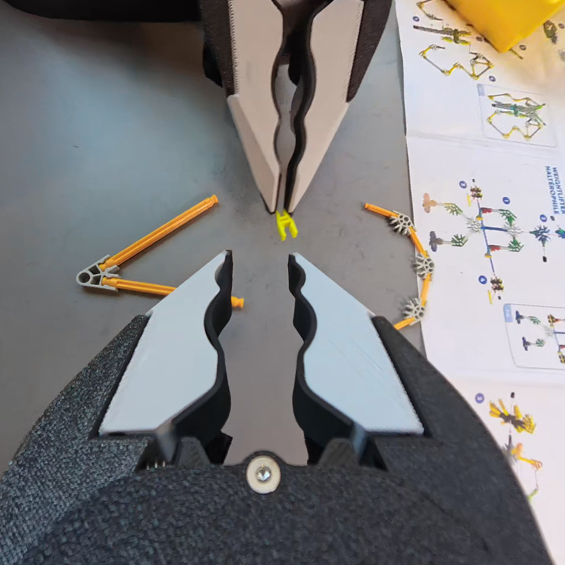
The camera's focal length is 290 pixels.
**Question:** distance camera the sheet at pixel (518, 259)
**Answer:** 23.9 centimetres.

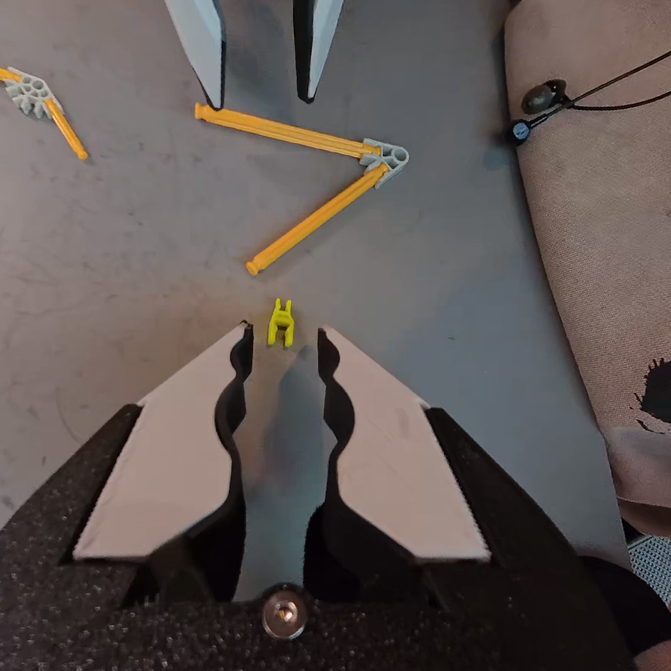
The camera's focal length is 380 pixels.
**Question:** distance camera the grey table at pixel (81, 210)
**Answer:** 14.7 centimetres.

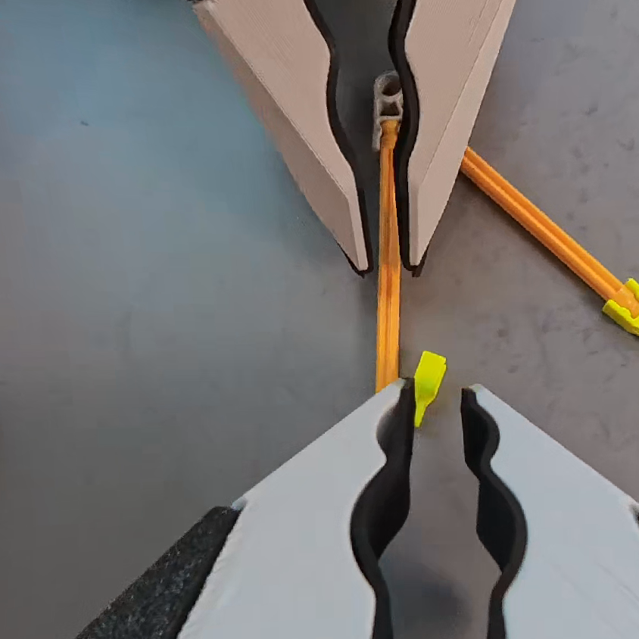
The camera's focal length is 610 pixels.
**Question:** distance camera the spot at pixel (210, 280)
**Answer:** 19.4 centimetres.

